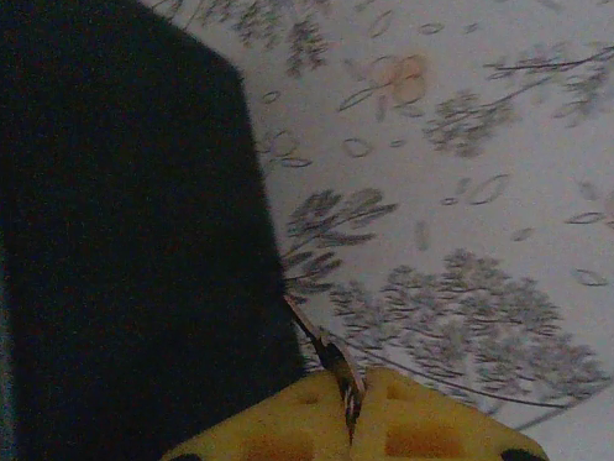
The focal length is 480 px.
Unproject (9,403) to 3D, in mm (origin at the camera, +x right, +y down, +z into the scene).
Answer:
(-39, 23, 66)

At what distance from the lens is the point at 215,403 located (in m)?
0.10

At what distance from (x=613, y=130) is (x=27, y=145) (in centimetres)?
12.3

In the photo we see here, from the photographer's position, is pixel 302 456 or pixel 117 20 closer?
pixel 302 456

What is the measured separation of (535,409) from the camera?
11.5 cm

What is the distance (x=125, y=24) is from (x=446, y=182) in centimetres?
8.7

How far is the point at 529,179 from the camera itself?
0.388ft

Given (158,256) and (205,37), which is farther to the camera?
(205,37)

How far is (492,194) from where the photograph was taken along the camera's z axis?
122 millimetres

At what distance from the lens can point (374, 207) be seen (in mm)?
136

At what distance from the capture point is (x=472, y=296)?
12.3cm

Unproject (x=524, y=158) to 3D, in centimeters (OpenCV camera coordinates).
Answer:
(5.6, -1.8, 11.9)

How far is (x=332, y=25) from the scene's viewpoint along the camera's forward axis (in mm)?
145

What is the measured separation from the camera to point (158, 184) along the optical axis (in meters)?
0.10

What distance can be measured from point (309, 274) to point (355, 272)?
14 millimetres

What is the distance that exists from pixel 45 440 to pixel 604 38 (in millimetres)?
140

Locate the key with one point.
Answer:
(330, 359)

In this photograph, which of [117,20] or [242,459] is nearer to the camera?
[242,459]
